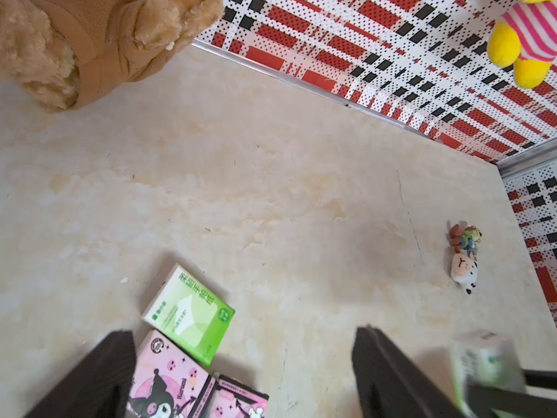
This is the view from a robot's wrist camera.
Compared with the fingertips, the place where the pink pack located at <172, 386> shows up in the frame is lower.
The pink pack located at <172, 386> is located 21.1 cm from the end effector's fingertips.
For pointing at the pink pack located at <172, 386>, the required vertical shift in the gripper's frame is down.
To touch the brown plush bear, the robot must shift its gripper 14.2 cm left, 6.6 cm up and 21.6 cm forward.
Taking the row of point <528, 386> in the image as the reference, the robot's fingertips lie above it.
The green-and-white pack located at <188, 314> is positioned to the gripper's left.
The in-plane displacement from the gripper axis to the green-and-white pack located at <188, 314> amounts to 5.0 cm left and 15.2 cm down.
